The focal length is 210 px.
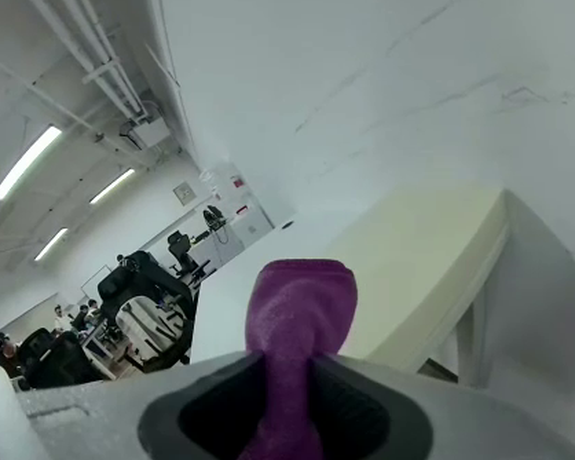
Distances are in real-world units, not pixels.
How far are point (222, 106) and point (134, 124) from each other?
9.386 ft

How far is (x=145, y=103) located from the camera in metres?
2.666

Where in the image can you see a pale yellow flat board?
(424,269)

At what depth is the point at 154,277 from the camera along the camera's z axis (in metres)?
1.527

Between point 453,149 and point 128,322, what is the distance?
1.791 metres

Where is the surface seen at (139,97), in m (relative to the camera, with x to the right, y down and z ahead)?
(-2.365, -2.222, 2.682)

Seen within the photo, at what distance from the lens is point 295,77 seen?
49.5 cm

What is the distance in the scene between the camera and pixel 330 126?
51.0 cm

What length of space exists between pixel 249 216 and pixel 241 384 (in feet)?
5.628

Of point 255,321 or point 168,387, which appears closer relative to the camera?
point 168,387

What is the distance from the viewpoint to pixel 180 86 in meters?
1.550

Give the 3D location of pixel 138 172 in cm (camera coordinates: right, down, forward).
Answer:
(-349.3, -141.5, 423.4)

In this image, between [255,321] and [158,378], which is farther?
[255,321]

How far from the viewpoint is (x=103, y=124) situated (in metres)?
2.573

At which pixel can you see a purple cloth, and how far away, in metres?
(290,372), 0.091 metres

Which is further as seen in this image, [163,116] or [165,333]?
[163,116]

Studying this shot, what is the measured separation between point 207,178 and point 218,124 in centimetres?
47.6

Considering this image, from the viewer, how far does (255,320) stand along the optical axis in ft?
0.376

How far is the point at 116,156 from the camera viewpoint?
11.560ft
